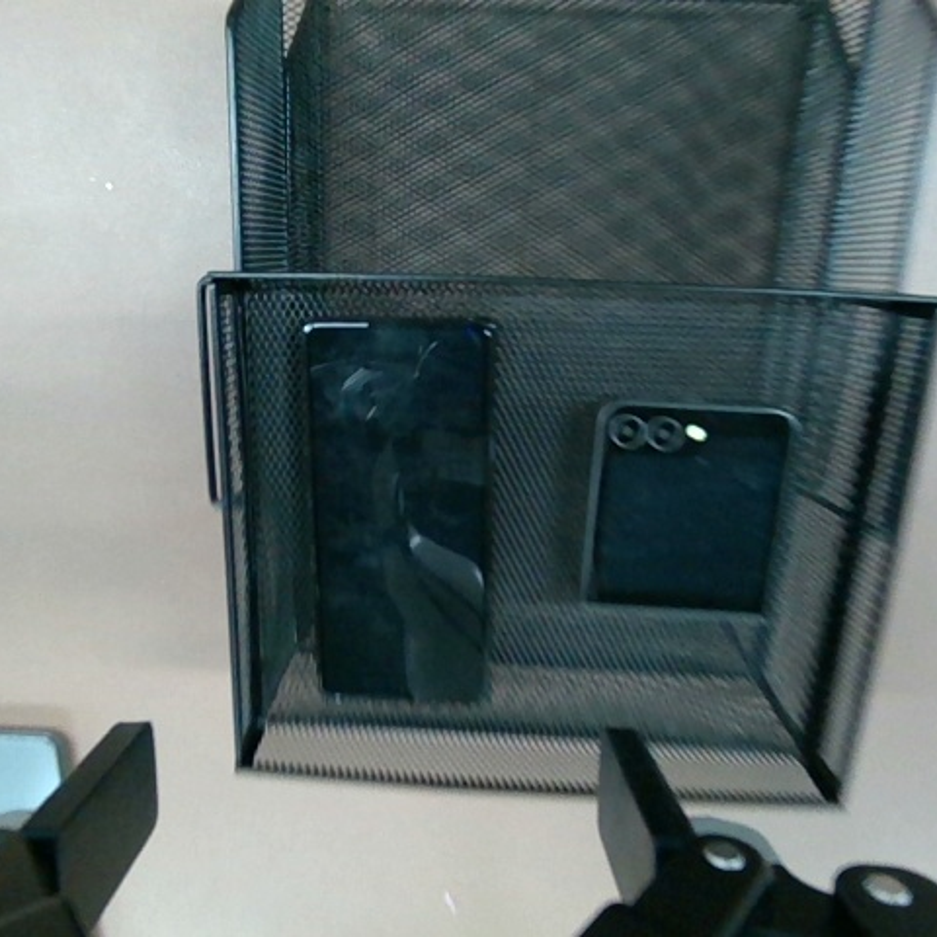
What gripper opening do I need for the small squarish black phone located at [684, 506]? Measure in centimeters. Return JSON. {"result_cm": 7.0}
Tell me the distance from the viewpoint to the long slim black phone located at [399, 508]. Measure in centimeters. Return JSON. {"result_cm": 29.0}
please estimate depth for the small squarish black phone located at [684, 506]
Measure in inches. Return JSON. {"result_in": 11.0}
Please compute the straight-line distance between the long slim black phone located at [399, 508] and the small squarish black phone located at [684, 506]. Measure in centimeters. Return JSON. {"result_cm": 10.7}
